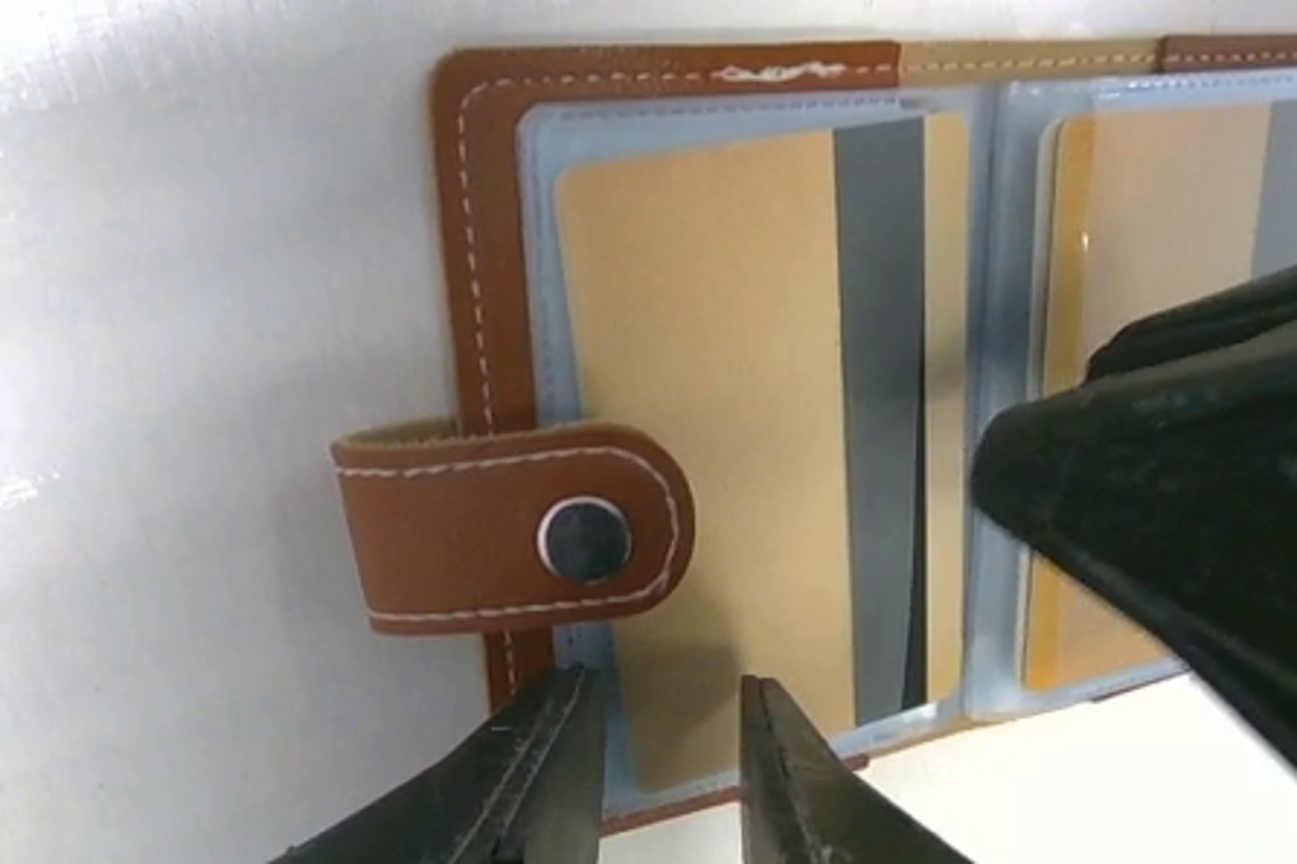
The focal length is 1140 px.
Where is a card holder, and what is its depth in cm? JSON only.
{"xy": [789, 263], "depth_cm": 14.5}
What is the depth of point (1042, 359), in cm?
16.4
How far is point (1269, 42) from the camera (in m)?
0.162
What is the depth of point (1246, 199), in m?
0.168
